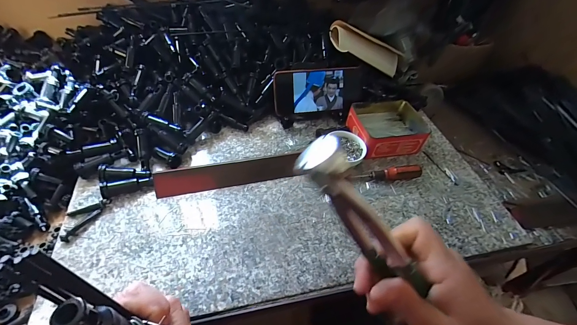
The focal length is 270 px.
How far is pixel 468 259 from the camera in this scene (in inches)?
15.23

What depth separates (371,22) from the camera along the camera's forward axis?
0.655 metres

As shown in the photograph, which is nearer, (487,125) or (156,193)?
(156,193)

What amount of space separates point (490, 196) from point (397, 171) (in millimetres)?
170

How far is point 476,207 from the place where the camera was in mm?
434

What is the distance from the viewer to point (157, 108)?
461mm

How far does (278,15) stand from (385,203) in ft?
1.345

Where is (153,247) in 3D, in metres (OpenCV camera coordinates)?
(-0.168, 0.107, 0.338)

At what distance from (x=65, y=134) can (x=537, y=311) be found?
1775 mm

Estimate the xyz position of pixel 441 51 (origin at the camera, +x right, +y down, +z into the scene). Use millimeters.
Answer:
(360, -263, 639)

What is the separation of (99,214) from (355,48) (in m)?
0.555

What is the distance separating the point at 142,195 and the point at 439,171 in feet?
1.598

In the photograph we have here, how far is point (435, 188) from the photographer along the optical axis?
1.488ft

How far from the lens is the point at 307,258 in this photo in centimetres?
34.9

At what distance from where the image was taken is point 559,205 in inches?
18.69

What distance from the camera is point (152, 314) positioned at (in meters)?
0.171

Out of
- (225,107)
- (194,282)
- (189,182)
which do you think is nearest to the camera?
(194,282)

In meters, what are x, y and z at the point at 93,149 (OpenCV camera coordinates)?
(-0.291, -0.020, 0.403)

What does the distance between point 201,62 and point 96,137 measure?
221mm

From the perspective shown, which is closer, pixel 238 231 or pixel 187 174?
pixel 238 231

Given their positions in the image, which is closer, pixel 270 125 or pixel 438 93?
pixel 270 125

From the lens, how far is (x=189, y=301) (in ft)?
0.990

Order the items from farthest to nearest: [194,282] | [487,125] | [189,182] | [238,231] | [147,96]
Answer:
[487,125] → [147,96] → [189,182] → [238,231] → [194,282]
